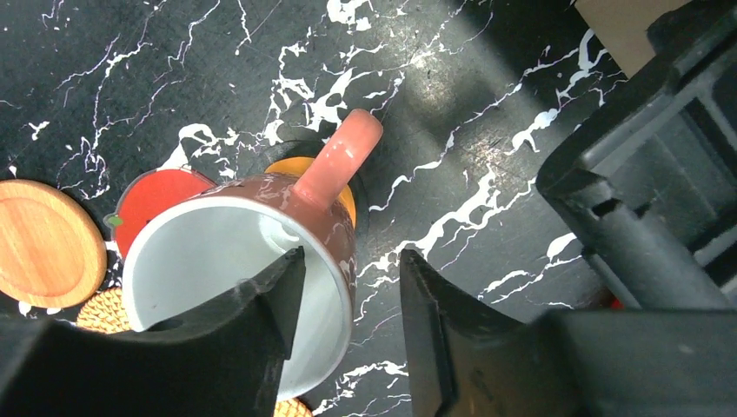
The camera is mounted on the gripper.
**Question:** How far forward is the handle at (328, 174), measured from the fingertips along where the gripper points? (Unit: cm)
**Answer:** 1.2 centimeters

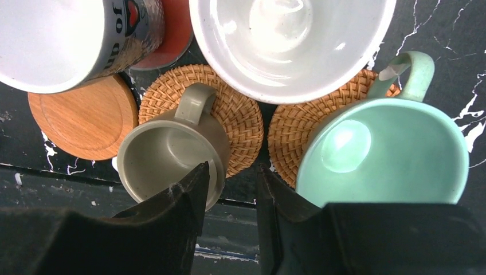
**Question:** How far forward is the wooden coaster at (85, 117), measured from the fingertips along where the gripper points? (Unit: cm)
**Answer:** 6.2 centimeters

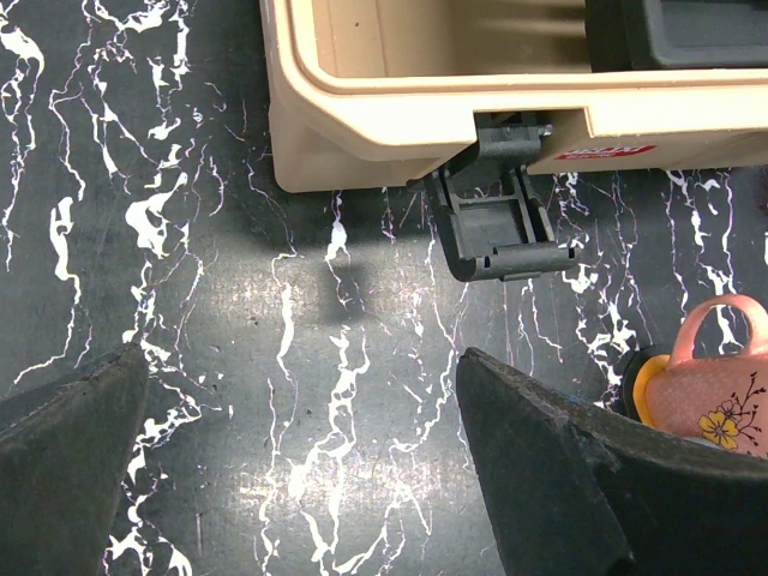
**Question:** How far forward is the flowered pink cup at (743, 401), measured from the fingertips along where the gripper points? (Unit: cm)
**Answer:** 6.1 centimeters

